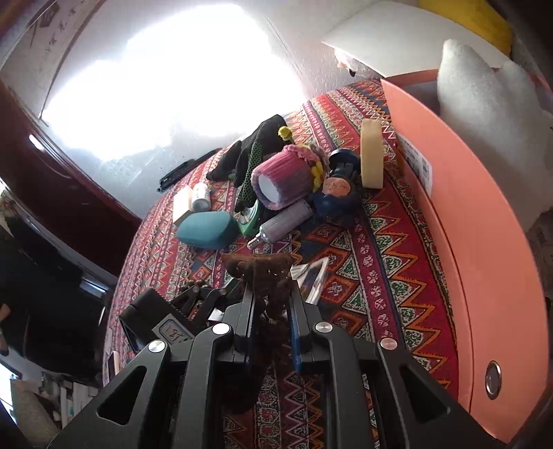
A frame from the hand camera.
further back: the surface at (410, 107) or the surface at (320, 248) = surface at (320, 248)
camera proximity the surface at (332, 252) vs the surface at (429, 266) = surface at (429, 266)
dist the surface at (207, 98) to the surface at (429, 266) (meters) = 0.747
